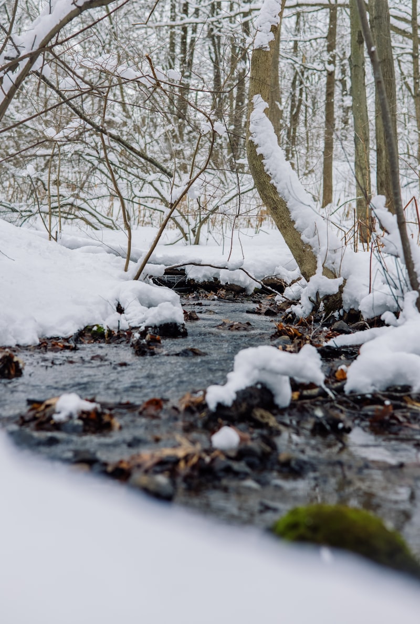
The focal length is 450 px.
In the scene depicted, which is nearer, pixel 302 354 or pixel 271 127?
pixel 302 354

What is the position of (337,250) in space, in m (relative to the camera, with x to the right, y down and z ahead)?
(1.22, -0.59, 4.31)

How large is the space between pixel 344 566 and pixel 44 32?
11.1 ft

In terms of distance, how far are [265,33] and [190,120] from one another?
1346 millimetres

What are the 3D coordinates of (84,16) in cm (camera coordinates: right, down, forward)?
(-269, -634, 967)

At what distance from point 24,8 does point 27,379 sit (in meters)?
5.61

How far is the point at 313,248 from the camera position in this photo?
14.3ft

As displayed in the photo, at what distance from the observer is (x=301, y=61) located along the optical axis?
1376cm

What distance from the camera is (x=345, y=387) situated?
2.30m

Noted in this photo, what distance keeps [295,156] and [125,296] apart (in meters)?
8.43

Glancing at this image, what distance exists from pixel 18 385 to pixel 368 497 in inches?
71.7

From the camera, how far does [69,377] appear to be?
2.54 m

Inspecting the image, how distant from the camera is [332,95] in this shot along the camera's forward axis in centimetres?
1262

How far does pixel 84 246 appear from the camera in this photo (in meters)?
6.41

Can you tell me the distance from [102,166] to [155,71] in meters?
5.52

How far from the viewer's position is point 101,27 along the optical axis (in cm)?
1109

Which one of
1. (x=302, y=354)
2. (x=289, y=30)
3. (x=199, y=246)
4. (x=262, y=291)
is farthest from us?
(x=289, y=30)

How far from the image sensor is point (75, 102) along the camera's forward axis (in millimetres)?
6484

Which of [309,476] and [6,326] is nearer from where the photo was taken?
[309,476]

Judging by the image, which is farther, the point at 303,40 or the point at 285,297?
the point at 303,40

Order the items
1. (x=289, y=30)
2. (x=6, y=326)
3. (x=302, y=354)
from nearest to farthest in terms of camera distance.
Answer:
(x=302, y=354)
(x=6, y=326)
(x=289, y=30)

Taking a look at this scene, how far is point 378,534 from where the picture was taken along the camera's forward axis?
1.11 metres

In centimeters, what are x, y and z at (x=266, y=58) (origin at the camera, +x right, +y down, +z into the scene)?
(55, -244, 435)
